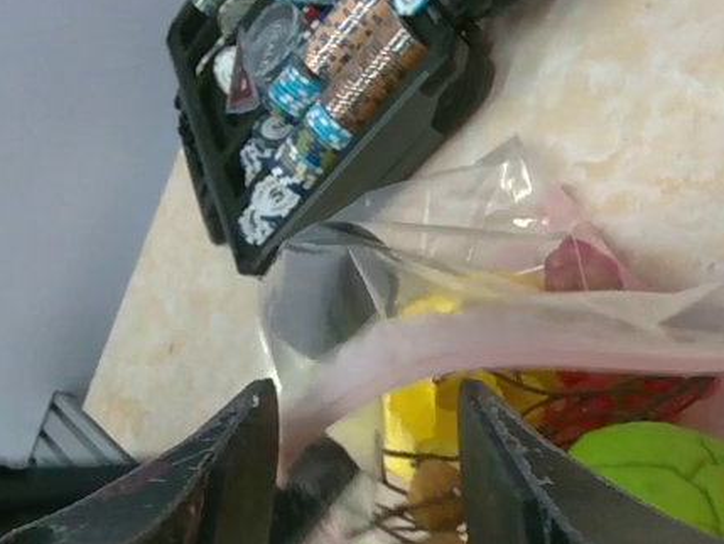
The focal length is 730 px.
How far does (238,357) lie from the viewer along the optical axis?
554mm

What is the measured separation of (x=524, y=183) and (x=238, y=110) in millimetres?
257

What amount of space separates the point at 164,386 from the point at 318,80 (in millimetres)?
293

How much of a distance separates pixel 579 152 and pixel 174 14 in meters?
0.512

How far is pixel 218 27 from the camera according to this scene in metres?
0.631

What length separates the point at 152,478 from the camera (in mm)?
93

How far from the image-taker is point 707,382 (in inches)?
11.98

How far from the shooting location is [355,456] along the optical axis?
189 mm

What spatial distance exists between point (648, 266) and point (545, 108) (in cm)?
12.0

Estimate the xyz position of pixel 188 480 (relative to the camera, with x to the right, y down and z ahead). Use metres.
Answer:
(-0.022, 0.026, 0.091)

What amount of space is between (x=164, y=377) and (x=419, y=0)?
14.63 inches

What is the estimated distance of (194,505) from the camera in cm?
8.5

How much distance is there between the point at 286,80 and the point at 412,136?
10.1 cm

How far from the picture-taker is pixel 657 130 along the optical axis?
361mm

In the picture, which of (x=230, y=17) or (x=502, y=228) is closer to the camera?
(x=502, y=228)

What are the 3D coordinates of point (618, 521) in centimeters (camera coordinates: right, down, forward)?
(2.8, 2.7, 7.8)

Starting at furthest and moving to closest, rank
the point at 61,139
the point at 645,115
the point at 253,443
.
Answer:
the point at 61,139 → the point at 645,115 → the point at 253,443

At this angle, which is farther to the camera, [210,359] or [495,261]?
[210,359]

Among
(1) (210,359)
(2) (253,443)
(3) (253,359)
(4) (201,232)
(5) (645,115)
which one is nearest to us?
(2) (253,443)

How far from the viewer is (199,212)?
614mm

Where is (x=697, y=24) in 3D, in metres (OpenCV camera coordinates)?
(0.169, -0.124, 0.363)

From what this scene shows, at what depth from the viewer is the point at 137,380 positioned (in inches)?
25.73

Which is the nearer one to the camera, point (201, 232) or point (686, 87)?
point (686, 87)
